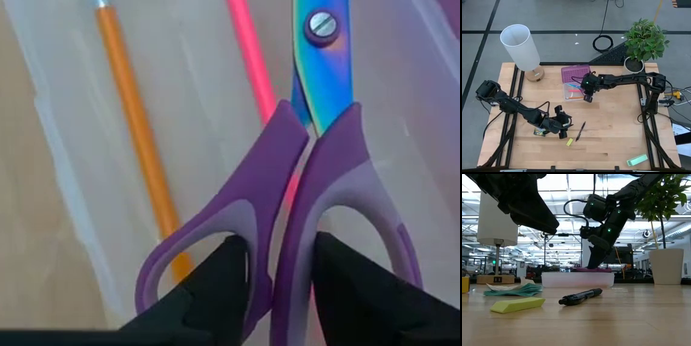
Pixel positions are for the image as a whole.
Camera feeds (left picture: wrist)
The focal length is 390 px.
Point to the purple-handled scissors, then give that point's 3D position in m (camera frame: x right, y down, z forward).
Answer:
[336, 153], at (0.027, -0.005, 0.098)

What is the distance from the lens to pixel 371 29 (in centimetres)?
16.7

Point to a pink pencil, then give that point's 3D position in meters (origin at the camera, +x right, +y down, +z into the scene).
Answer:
(249, 40), at (0.008, -0.055, 0.165)

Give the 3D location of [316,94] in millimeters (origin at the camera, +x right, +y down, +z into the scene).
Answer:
(21, -19, 97)

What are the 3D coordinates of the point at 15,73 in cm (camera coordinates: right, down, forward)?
(-9.1, -4.2, 16.8)

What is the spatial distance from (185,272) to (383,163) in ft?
0.293

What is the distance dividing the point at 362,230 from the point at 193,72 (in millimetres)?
95

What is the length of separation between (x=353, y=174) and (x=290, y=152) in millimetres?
17

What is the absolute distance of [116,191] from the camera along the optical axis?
0.520 ft

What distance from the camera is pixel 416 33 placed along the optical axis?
16.7 cm

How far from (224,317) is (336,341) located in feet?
0.107

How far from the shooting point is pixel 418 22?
0.551ft

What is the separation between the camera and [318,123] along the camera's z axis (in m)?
0.098

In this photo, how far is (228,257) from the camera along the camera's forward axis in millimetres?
88

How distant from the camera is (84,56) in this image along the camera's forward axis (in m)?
0.169

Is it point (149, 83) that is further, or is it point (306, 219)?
point (149, 83)

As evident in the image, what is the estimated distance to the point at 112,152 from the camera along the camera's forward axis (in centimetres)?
16.1

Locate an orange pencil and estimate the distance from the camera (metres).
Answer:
(134, 115), 0.160 metres

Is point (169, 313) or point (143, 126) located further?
point (143, 126)

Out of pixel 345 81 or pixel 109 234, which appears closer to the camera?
pixel 345 81
